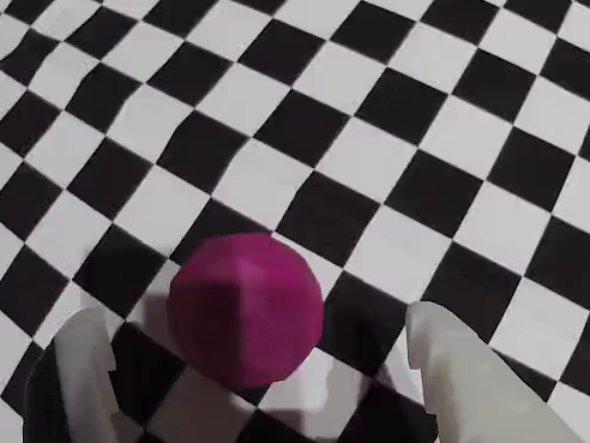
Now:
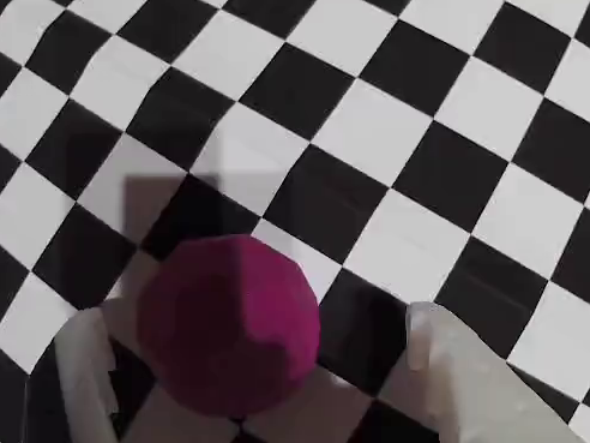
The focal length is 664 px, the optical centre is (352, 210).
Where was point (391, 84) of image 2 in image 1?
[382, 121]
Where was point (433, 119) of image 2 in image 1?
[418, 148]
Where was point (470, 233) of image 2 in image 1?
[452, 239]
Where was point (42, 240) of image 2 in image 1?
[82, 255]
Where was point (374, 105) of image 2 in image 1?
[368, 138]
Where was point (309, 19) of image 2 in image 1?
[311, 70]
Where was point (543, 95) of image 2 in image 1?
[513, 124]
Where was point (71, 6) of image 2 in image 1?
[104, 59]
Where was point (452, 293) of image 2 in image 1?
[438, 288]
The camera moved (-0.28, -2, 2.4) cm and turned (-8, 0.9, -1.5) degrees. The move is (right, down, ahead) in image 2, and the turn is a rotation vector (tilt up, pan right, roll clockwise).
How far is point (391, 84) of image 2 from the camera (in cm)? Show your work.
In image 1: (382, 121)
Lens distortion: small
Corrected for the turn = (382, 121) rotated by (8, -0.9, 1.5) degrees = (376, 25)
Disparity in y = 25 − 84 = -59 px
Pixels from centre = 25 − 210 = -185 px
Depth = (focal length × move down − pixels from centre × move ahead) / disparity = (664 × (-2) − (-185) × 2.4) / (-59) = (-1328 − (-444)) / (-59) = -884 / (-59) = 15.0 cm
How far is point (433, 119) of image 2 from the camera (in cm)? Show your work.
In image 1: (418, 148)
Lens distortion: small
Corrected for the turn = (418, 148) rotated by (8, -0.9, 1.5) degrees = (412, 54)
Disparity in y = 54 − 119 = -65 px
Pixels from centre = 54 − 210 = -156 px
Depth = (focal length × move down − pixels from centre × move ahead) / disparity = (664 × (-2) − (-156) × 2.4) / (-65) = (-1328 − (-374.4)) / (-65) = -953.6 / (-65) = 14.7 cm
